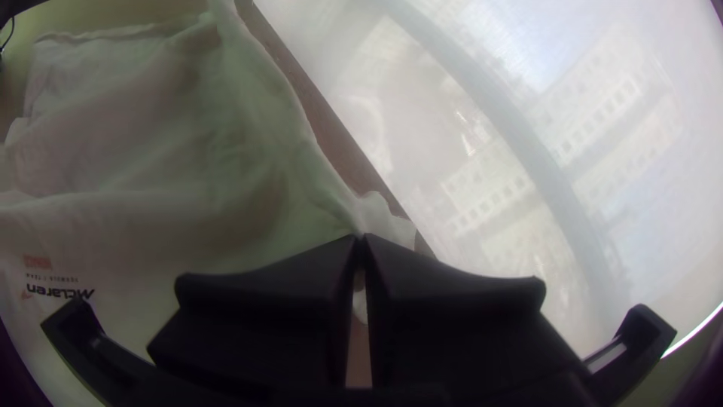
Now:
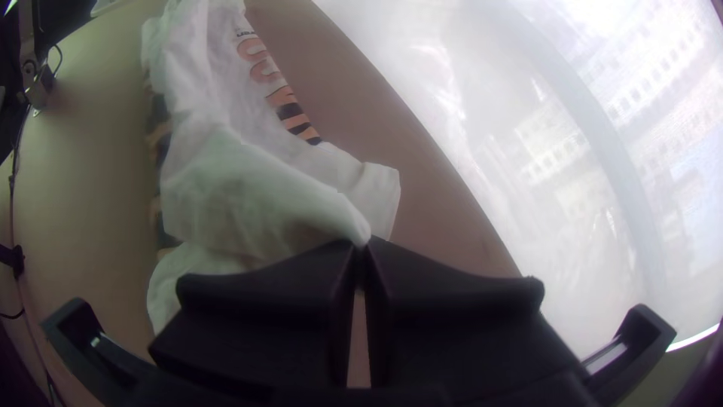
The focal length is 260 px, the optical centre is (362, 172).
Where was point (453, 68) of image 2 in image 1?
[384, 120]
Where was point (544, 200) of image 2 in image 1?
[471, 250]
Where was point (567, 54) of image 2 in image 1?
[505, 113]
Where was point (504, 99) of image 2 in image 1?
[434, 153]
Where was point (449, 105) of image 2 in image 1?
[377, 156]
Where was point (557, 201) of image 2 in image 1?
[485, 250]
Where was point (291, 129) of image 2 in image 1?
hidden
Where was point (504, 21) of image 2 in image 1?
[445, 77]
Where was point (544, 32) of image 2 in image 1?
[484, 90]
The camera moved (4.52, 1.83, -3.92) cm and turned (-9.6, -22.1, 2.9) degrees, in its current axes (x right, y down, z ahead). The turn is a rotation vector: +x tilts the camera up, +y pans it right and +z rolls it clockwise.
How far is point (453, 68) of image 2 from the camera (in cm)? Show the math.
Same point in image 1: (384, 120)
Lens distortion: too large to triangulate
Depth ≈ 54.2 cm
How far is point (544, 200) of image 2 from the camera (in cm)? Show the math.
Same point in image 1: (471, 250)
Lens distortion: too large to triangulate
Depth ≈ 46.3 cm
